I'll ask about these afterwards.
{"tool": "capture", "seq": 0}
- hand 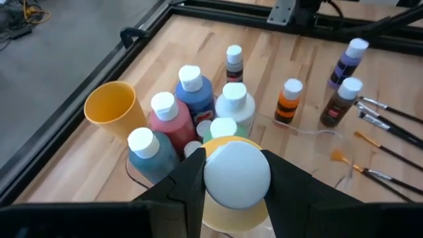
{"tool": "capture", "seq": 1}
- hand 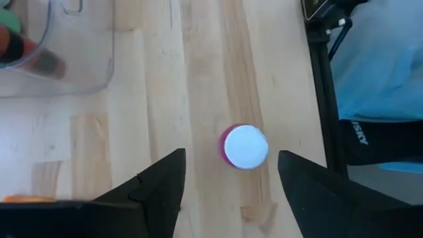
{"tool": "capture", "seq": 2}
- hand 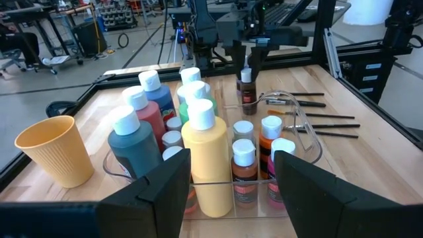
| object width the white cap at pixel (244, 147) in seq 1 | 2.6 cm. |
